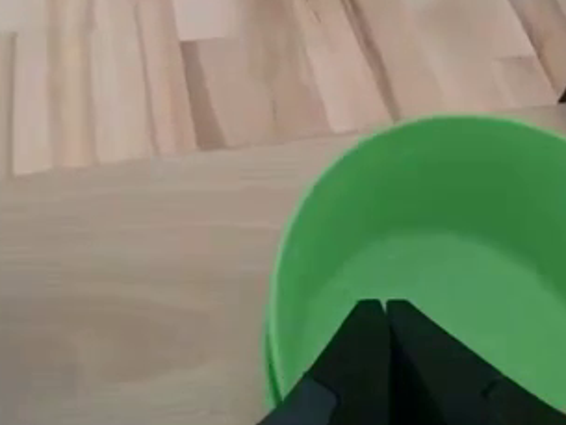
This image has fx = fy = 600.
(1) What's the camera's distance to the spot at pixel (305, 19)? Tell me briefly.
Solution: It's roughly 47.2 cm from the lens.
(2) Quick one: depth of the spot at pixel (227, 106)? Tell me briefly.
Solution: The depth is 42.3 cm.
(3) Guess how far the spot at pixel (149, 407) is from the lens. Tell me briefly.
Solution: I'd estimate 18.0 cm.
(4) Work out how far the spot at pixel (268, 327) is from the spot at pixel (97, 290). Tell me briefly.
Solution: Looks like 8.7 cm.
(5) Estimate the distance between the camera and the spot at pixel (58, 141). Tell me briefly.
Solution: It's about 39.9 cm away.
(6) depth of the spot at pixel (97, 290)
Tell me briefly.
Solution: Approximately 19.8 cm.
